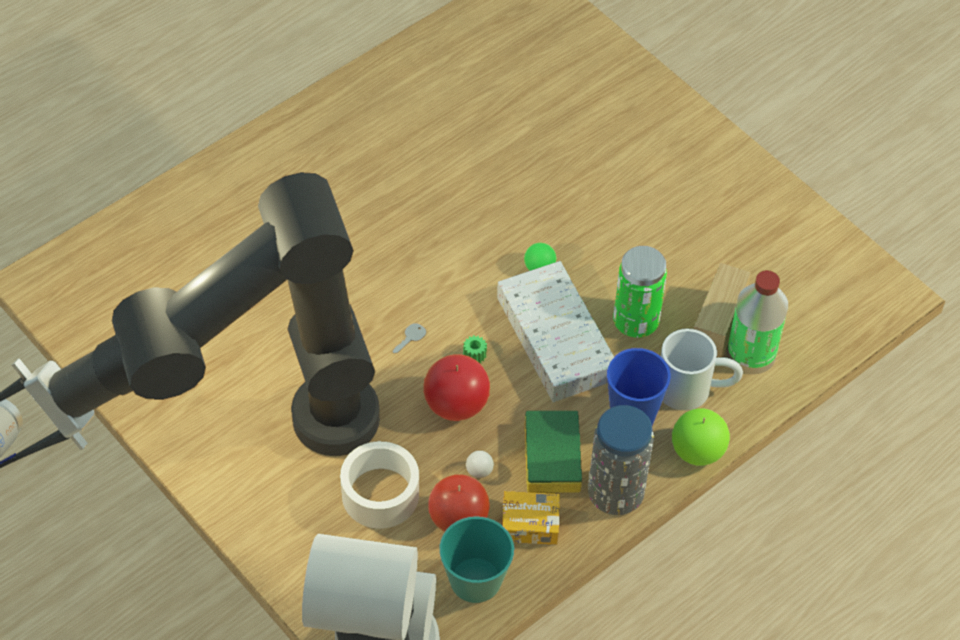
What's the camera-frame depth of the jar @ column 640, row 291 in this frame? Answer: ~2.60 m
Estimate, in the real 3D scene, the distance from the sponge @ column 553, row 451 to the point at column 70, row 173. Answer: ~1.65 m
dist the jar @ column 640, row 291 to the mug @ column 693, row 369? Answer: ~0.14 m
